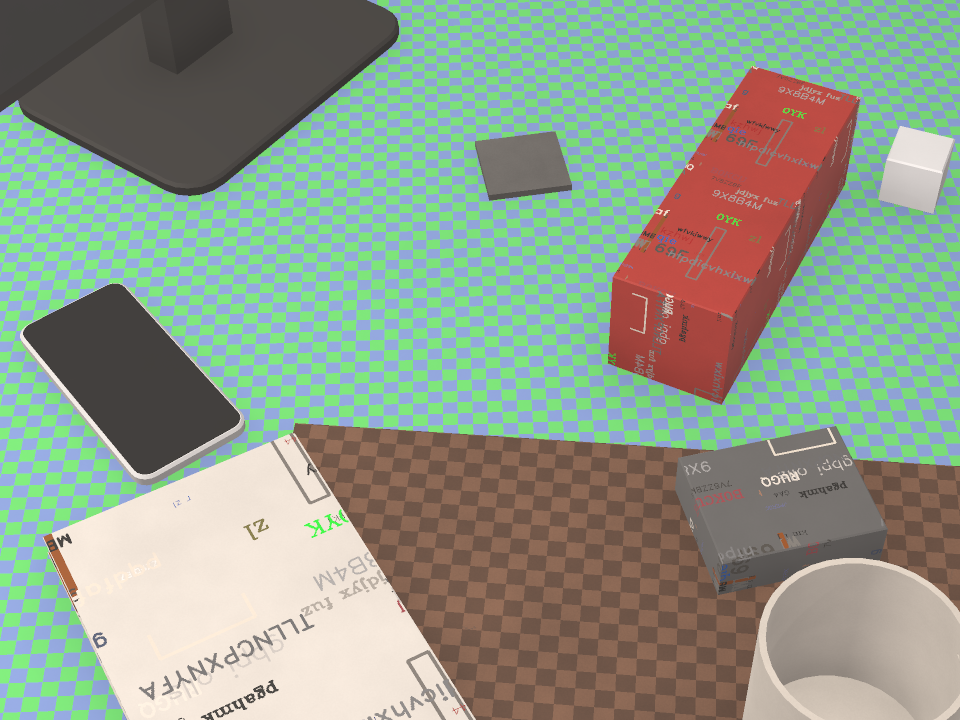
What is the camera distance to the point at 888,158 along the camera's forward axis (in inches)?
40.76

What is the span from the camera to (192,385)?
955 millimetres

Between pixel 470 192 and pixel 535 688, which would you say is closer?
pixel 535 688

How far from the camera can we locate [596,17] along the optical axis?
119.0cm

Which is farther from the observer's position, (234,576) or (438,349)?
(438,349)

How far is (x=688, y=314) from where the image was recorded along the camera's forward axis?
0.913 m

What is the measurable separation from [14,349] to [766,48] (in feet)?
1.742

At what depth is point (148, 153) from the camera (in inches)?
42.75

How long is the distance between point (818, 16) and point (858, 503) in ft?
1.464

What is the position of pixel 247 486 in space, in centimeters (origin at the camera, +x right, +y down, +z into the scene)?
(-12.0, 6.5, 89.7)

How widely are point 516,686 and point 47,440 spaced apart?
29.8 centimetres

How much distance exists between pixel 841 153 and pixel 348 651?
16.81 inches

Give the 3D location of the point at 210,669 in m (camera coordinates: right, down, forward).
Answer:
(-0.128, 0.147, 0.823)

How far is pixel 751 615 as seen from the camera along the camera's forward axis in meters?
0.855

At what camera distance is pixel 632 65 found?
1.154 metres

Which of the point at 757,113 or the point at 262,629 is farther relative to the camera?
the point at 757,113

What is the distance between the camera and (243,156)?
1.084m

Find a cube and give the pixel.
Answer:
[916,169]
